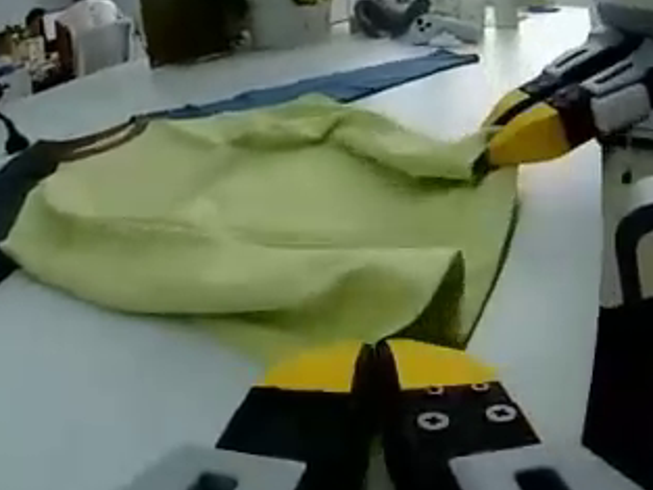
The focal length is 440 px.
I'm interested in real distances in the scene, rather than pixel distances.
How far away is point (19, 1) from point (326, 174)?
17.584 ft

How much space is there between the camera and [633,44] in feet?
0.636

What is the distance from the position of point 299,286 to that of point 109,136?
36.9 centimetres

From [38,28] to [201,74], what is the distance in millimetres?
3005

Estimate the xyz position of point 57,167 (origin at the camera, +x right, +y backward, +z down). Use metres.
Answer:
(-0.259, -0.359, -0.057)

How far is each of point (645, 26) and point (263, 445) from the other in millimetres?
265

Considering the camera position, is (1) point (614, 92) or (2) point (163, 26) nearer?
(1) point (614, 92)

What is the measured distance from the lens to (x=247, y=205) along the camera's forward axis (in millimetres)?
255

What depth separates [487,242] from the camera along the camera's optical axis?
0.193m

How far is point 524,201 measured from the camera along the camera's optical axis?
0.739ft

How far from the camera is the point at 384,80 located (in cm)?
48.9

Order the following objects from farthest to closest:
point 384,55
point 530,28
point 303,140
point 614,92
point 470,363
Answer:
1. point 530,28
2. point 384,55
3. point 303,140
4. point 614,92
5. point 470,363

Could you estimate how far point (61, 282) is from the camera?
20.3 centimetres

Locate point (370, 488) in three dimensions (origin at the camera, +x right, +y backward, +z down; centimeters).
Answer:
(1.0, -10.9, 7.0)

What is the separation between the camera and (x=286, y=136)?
32.5 cm

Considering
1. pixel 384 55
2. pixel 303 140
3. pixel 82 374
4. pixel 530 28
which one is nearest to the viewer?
pixel 82 374

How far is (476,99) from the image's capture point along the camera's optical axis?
1.318 feet

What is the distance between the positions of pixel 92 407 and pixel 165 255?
0.087 m

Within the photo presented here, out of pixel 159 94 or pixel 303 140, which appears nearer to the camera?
pixel 303 140

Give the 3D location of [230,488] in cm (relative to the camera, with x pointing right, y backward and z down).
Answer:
(-1.7, -6.5, 4.2)

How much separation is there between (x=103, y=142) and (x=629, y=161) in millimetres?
2107

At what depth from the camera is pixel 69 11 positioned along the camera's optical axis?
7.330ft

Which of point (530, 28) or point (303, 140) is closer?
point (303, 140)
